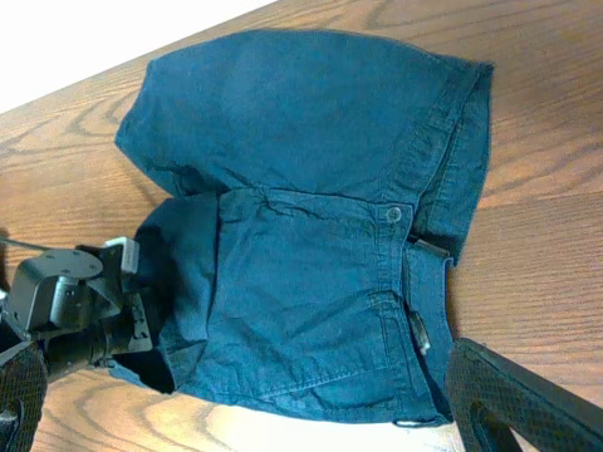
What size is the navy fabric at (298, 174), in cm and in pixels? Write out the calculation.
Real size ≈ 46.5 cm
Opposite edges: (264, 409), (319, 32)
Size in the image = sqrt((319 - 264)^2 + (409 - 32)^2) = 381 px
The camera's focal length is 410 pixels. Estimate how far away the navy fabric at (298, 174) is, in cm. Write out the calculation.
Depth = focal length * real size / size in the image = 410 * 46.5 / 381 = 50.0 cm
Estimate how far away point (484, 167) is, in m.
0.415
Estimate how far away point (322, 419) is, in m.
0.425
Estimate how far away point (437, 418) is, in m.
0.376
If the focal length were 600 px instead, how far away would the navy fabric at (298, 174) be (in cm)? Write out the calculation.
Depth = focal length * real size / size in the image = 600 * 46.5 / 381 = 73.2 cm
